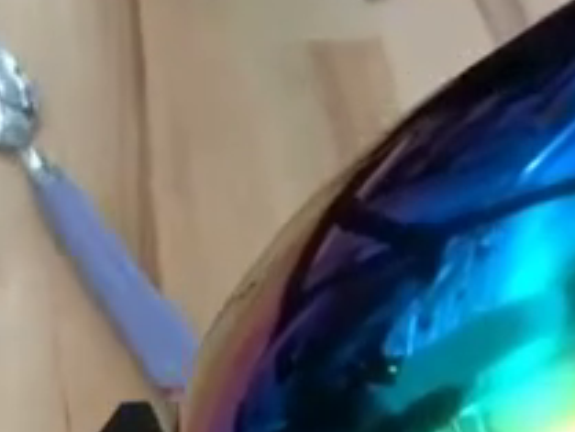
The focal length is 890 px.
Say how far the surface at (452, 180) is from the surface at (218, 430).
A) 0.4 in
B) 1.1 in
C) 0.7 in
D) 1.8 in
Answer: B) 1.1 in
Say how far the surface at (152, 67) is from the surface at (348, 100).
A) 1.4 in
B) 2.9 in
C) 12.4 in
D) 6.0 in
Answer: B) 2.9 in
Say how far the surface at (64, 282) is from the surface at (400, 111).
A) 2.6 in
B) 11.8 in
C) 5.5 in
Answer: C) 5.5 in
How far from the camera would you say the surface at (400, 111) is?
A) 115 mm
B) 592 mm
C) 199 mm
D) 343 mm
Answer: D) 343 mm
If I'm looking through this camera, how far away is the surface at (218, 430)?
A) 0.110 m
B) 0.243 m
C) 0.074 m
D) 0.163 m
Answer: C) 0.074 m
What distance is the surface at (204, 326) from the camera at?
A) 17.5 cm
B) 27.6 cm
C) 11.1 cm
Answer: B) 27.6 cm
